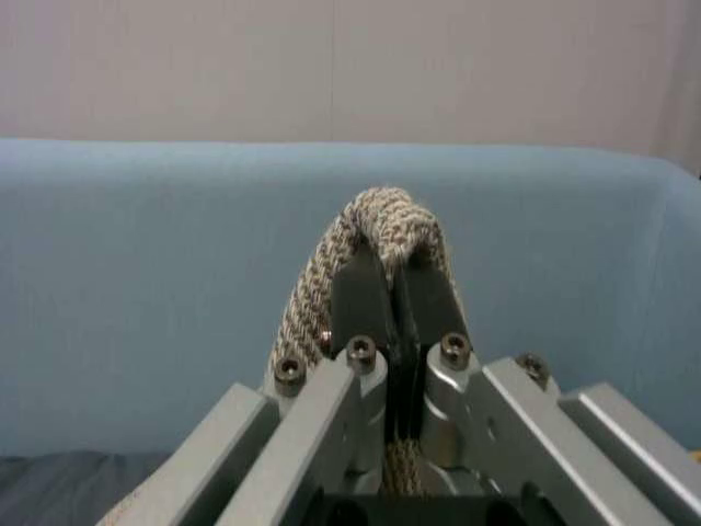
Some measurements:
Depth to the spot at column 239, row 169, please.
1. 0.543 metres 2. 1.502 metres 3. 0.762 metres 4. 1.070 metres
1

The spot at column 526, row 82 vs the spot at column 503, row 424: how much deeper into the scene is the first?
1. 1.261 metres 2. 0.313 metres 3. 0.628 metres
3

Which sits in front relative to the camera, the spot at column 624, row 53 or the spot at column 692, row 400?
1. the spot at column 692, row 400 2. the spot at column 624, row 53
1

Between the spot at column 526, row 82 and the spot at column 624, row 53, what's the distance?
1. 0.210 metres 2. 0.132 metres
1

